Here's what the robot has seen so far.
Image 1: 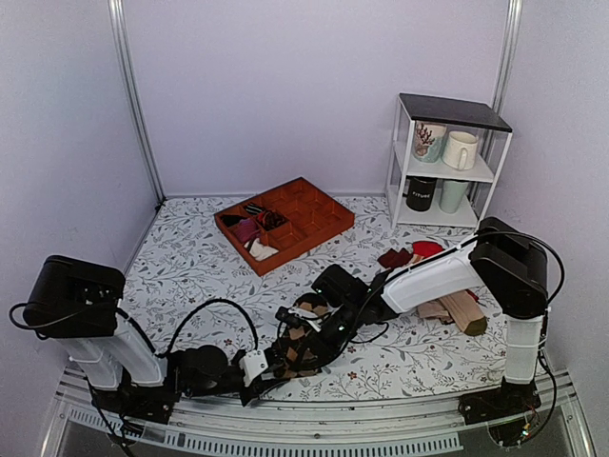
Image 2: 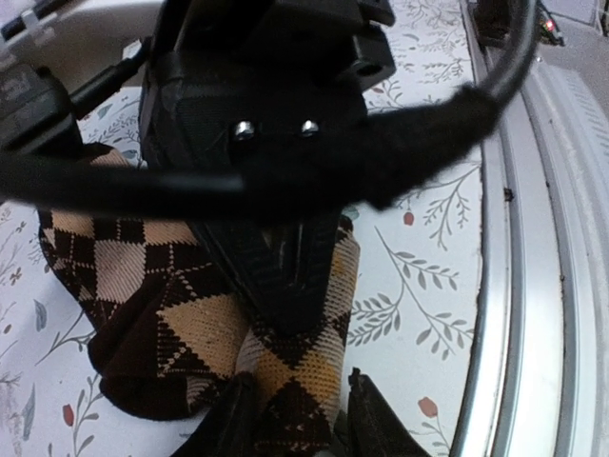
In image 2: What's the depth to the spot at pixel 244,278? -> approx. 8.9 centimetres
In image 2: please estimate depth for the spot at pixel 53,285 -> approx. 15.4 centimetres
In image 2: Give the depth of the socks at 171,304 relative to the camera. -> approx. 11.1 centimetres
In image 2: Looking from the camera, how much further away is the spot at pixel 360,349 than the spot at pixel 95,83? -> approx. 2.9 centimetres
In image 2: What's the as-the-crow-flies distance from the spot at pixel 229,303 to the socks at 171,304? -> approx. 2.2 centimetres
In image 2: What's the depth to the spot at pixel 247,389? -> approx. 8.3 centimetres
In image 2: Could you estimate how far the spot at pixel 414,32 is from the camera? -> approx. 31.7 centimetres
